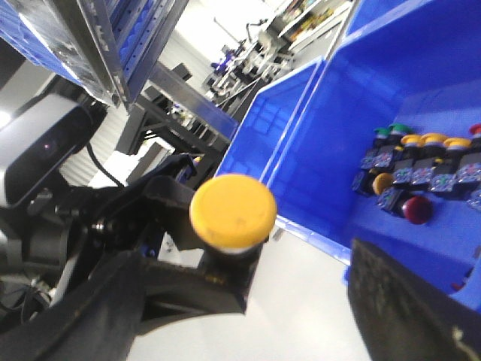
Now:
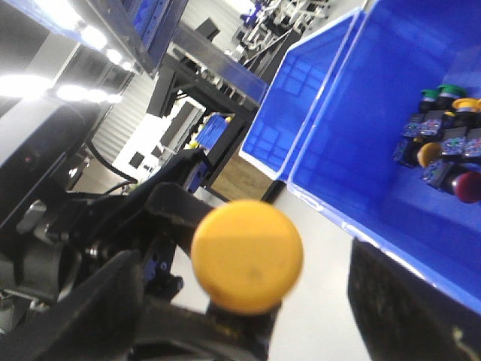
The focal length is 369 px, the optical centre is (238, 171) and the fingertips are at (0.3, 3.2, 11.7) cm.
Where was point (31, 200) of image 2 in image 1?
[41, 187]
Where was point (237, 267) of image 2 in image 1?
[227, 215]
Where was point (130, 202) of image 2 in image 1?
[129, 190]
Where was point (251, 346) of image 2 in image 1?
[234, 289]
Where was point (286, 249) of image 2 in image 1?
[263, 204]
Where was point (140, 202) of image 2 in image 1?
[137, 191]
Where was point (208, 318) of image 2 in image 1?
[199, 270]
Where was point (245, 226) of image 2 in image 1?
[232, 188]
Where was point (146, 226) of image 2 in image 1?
[140, 214]
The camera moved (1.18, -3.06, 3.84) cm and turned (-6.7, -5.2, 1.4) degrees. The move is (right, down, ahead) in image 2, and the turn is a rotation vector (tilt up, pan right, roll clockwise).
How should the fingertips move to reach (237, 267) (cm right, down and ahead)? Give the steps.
Match in image 1: (227, 215)
Lens distortion: small
Without the rotation = (227, 215) rotated by (6.7, 5.2, -1.4) degrees = (261, 171)
Shift in y = 171 - 267 = -96 px
Pixels from centre = 171 - 171 = 0 px
Depth = (focal length * move down - pixels from centre * move ahead) / shift = (369 * (-3.06) - 0 * 3.84) / (-96) = (-1129.14 - 0) / (-96) = -1129.14 / (-96) = 11.8 cm
Right of the camera = (x - centre x) * depth / focal length = (237 - 238) * 11.8 / 369 = 0.0 cm
Down from the camera = (y - centre y) * depth / focal length = (267 - 171) * 11.8 / 369 = 3.1 cm
From the fingertips = (right, down, depth) - fingertips = (0.0, 3.1, 11.8) - (0.3, 3.2, 11.7) = (-0.3, -0.1, 0.1) cm
If I closed now, would that point be between the fingertips? yes
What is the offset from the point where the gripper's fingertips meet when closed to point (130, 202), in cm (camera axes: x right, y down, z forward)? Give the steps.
Match in image 1: (129, 190)
Lens distortion: small
Without the rotation = (129, 190) rotated by (6.7, 5.2, -1.4) degrees = (165, 149)
Shift in y = 149 - 202 = -53 px
Pixels from centre = 149 - 171 = -22 px
Depth = (focal length * move down - pixels from centre * move ahead) / shift = (369 * (-3.06) - (-22) * 3.84) / (-53) = (-1129.14 - (-84.48)) / (-53) = -1044.66 / (-53) = 19.7 cm
Right of the camera = (x - centre x) * depth / focal length = (130 - 238) * 19.7 / 369 = -5.8 cm
Down from the camera = (y - centre y) * depth / focal length = (202 - 171) * 19.7 / 369 = 1.7 cm
From the fingertips = (right, down, depth) - fingertips = (-5.8, 1.7, 19.7) - (0.3, 3.2, 11.7) = (-6.1, -1.5, 8.0) cm
If I closed now, would that point be between the fingertips? no
